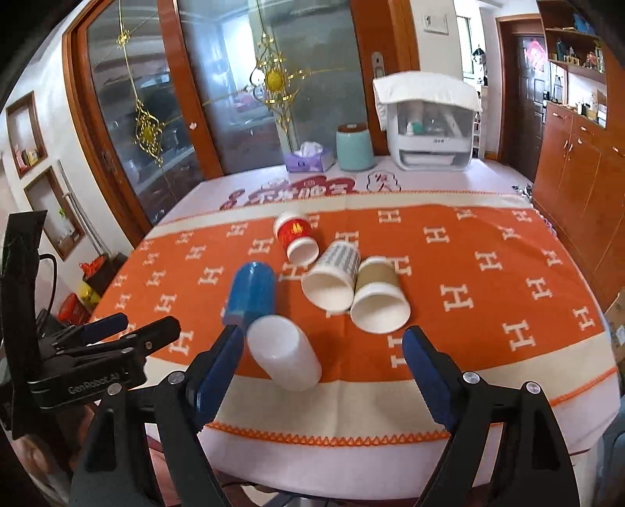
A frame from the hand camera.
[request] Is an orange cloth visible?
[reply] Yes.
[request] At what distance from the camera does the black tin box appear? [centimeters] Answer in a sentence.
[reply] I don't see the black tin box anywhere in the frame.
[request] distance camera the blue cup
[centimeters] Answer in a sentence.
[reply] In this image, the depth of the blue cup is roughly 32.1cm.
